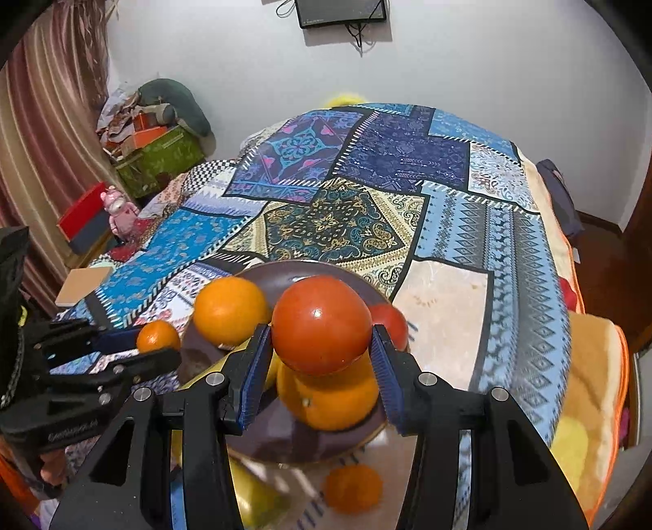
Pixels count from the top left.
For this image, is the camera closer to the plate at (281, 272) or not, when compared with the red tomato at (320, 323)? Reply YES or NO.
NO.
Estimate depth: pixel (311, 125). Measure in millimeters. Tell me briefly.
454 mm or so.
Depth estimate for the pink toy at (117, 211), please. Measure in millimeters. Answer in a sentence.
The depth is 700 mm.
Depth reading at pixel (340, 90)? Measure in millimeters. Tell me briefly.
Depth: 1007 mm.
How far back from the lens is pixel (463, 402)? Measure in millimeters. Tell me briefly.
Somewhere near 62 mm.
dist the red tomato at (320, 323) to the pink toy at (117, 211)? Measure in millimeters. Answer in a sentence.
That's roughly 987 mm.
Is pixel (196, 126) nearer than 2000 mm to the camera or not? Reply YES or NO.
YES.
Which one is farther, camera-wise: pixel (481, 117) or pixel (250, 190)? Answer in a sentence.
Pixel (481, 117), it's more distant.
